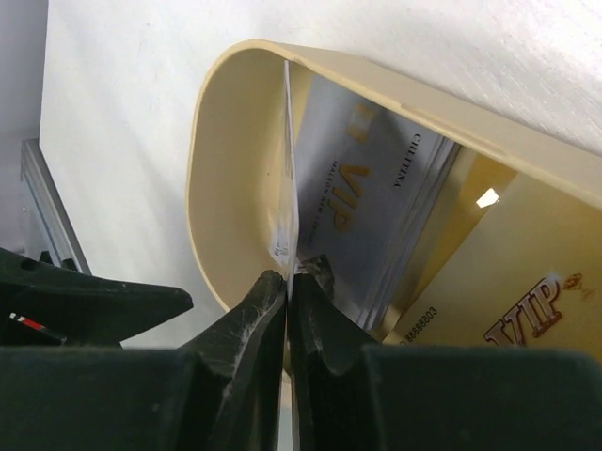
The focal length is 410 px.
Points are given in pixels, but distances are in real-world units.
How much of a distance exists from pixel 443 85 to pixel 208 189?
9.6 centimetres

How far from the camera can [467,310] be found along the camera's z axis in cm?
12.2

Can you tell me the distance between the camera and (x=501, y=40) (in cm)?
10.9

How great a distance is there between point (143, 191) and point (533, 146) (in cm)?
27.3

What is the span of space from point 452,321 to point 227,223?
0.326 feet

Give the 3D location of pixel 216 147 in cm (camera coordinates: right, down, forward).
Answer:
(-3.3, -3.1, 15.8)

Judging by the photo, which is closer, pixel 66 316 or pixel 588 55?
pixel 588 55

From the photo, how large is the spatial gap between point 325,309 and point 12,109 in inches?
22.83

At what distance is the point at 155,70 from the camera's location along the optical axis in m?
0.250

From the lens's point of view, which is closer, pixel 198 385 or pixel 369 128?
pixel 198 385

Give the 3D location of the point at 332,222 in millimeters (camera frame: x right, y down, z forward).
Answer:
(12, -1, 151)

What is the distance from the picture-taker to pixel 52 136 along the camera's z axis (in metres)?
0.452

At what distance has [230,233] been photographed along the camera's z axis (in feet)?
0.586

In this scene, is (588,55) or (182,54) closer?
(588,55)

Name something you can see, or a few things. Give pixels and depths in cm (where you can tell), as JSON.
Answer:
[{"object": "gold VIP card", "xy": [549, 292], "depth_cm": 10.4}, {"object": "oval tray", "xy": [213, 169], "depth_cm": 16.4}, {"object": "thin pale card", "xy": [290, 188]}, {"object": "grey VIP card", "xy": [360, 201], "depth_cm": 13.9}]

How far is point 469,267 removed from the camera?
0.387 feet

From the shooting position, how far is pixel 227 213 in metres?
0.177

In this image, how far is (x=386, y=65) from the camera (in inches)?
5.31
